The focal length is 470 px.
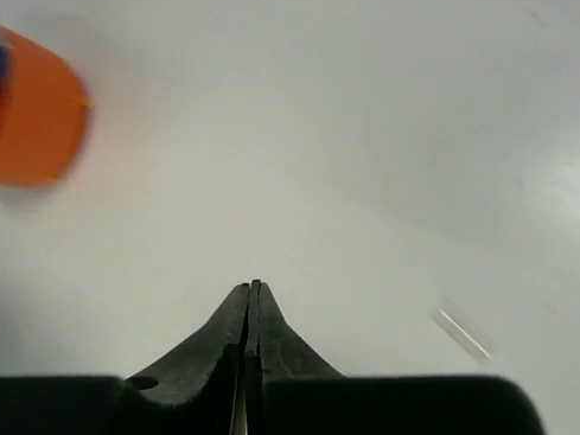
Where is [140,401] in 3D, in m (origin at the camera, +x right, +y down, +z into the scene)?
(-0.013, 0.016, 0.038)

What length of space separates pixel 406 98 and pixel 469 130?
0.167 feet

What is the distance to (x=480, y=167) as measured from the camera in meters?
0.31

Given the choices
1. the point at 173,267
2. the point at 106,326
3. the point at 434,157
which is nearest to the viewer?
the point at 434,157

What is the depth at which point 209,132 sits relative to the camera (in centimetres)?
41.9

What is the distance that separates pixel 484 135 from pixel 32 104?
373 mm

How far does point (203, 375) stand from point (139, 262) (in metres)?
0.38

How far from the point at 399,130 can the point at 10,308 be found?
18.32 inches

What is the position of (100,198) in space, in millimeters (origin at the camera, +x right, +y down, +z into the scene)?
(-194, -19, 471)

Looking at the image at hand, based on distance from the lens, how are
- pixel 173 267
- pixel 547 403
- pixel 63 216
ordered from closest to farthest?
pixel 547 403, pixel 173 267, pixel 63 216

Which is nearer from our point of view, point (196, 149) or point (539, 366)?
point (539, 366)

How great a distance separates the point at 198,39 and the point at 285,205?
0.627 ft

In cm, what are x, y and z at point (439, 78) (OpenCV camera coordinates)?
(10.3, -9.6, 33.3)

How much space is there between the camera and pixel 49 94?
424mm

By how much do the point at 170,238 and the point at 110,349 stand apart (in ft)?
0.41

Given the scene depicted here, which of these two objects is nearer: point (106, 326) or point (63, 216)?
point (106, 326)

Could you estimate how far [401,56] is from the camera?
348 mm

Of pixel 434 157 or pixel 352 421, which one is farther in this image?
pixel 434 157

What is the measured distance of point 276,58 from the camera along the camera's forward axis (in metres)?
0.40

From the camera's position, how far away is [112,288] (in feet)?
1.46

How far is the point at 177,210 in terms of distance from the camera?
0.42 meters

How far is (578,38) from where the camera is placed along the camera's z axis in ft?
0.98

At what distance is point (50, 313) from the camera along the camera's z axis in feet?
1.58
